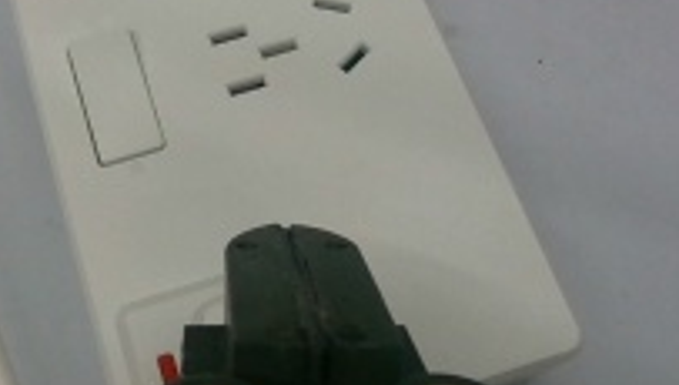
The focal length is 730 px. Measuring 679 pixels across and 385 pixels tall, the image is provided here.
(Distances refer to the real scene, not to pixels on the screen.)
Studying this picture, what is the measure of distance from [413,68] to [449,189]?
0.089ft

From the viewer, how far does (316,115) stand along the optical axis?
14.7 centimetres

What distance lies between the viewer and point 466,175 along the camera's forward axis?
0.146 meters

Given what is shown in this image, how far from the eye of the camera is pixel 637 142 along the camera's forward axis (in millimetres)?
184

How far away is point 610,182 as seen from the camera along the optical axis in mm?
179

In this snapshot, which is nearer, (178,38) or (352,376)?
(352,376)

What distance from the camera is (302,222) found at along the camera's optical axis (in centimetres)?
13.8

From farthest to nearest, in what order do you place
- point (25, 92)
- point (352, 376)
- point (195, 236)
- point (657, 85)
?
point (657, 85), point (25, 92), point (195, 236), point (352, 376)

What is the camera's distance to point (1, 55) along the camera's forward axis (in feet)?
0.563

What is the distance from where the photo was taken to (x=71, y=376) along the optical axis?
14.4 centimetres

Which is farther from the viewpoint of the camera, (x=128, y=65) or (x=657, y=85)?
(x=657, y=85)

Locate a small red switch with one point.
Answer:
(165, 366)

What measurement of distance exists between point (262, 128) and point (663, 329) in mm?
97

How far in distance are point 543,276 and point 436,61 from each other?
0.158 feet

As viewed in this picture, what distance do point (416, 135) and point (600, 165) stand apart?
5.5 centimetres

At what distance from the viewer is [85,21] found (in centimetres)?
15.0

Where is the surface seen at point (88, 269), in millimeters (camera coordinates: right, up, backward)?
(-47, -14, -129)

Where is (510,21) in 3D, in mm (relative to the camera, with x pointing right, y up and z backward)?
(41, 42, -193)
